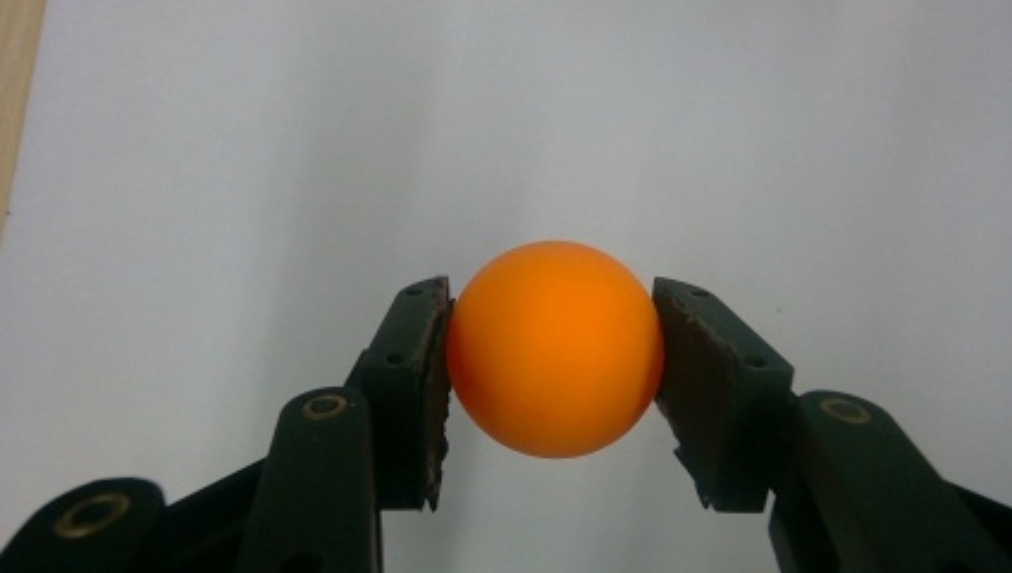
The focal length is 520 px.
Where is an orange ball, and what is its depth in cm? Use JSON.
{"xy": [552, 337], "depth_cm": 7.6}
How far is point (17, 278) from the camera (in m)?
0.264
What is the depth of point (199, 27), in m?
0.259
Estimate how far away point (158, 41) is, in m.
0.261
